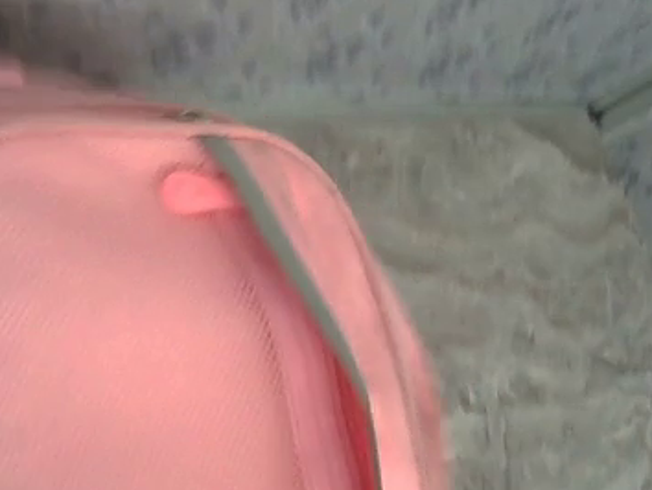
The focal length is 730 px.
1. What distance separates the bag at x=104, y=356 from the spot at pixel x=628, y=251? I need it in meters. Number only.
0.61
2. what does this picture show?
it's a blurry close-up of a pink bag with grey trim against a mottled greyish surface.
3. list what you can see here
pink bag, streaky grey-beige surface, speckled pale surface
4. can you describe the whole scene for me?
a pink bag with a rounded corner, a grey strip along its edge and a bright pink tab fills the left side of the view. it's in front of a greyish-beige surface with a streaky, mottled pattern, and a paler surface with bluish-grey specks runs along the top. the picture is a bit blurry.
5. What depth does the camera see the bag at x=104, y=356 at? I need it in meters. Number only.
0.22
